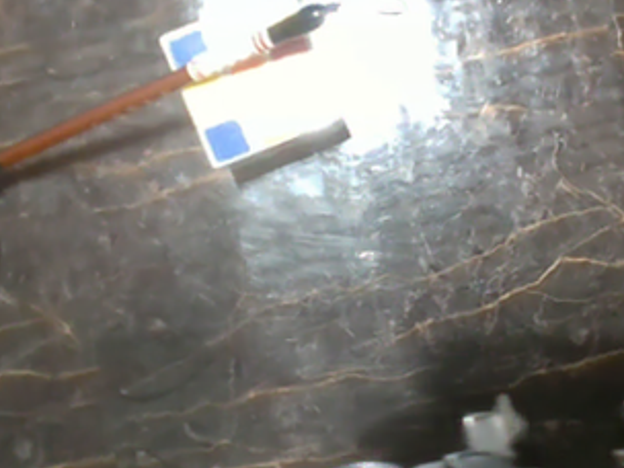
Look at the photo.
Q: Give the 3D distance separating the surface at (200, 286) and the surface at (101, 325). Give it in centimetres. Number only.
A: 4.8
Q: Give the 3D distance separating the surface at (417, 345) and the surface at (397, 432). Give it in centimetres. Number only.
A: 4.1
Q: Give the 3D distance separating the surface at (185, 315) and the surface at (150, 42). Give it in centimetres. Number only.
A: 12.3
Q: What's the range from the camera to the surface at (397, 432) in centimetres? Number only.
A: 42.6
Q: The surface at (200, 286) is less than 62 centimetres from camera, true?
A: Yes
Q: Less than 80 centimetres between the lens and the surface at (417, 345)?
A: Yes
Q: How far from the camera would you say the surface at (185, 315) is in centimetres? Number only.
A: 43.1
